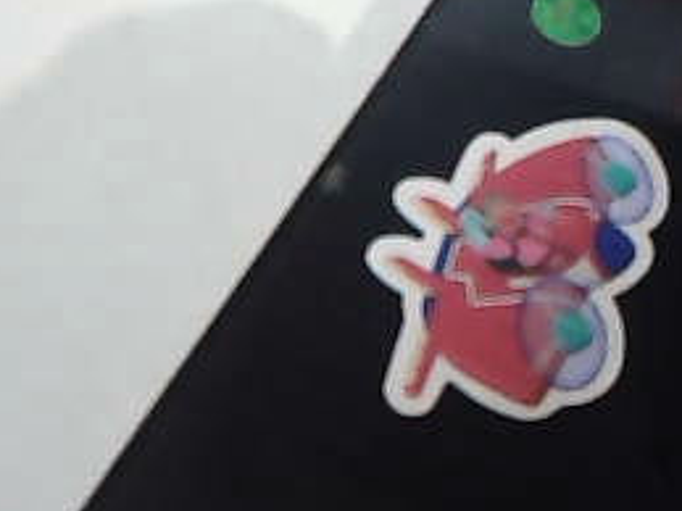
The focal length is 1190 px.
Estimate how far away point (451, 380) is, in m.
0.136
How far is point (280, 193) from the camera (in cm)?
17.6
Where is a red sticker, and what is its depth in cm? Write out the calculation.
Location: (520, 264)
Edges: (395, 291), (650, 256)
Size in pixels = sqrt((650 - 395)^2 + (291 - 256)^2) = 257 px
Real size ≈ 3.3 cm
Distance = focal length * real size / size in pixels = 1190 * 3.3 / 257 = 15.3 cm
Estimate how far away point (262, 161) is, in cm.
17.7
